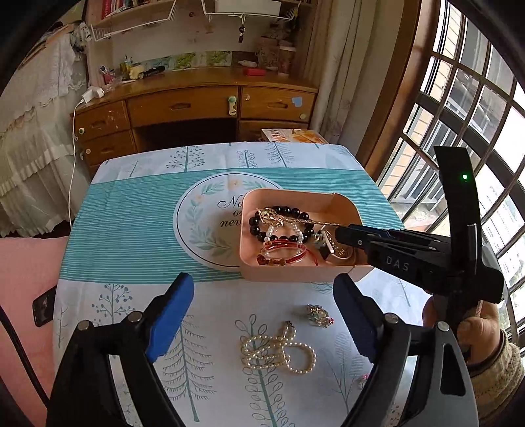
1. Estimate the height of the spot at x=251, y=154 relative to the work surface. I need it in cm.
0.0
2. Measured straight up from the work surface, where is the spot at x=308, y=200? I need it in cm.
3.1
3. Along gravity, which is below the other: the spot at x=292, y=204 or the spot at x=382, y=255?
spot at x=292, y=204
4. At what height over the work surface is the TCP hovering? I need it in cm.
12.4
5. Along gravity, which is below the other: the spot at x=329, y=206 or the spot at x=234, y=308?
spot at x=234, y=308
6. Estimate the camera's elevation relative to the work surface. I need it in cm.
24.8
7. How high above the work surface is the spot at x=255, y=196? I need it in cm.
3.6
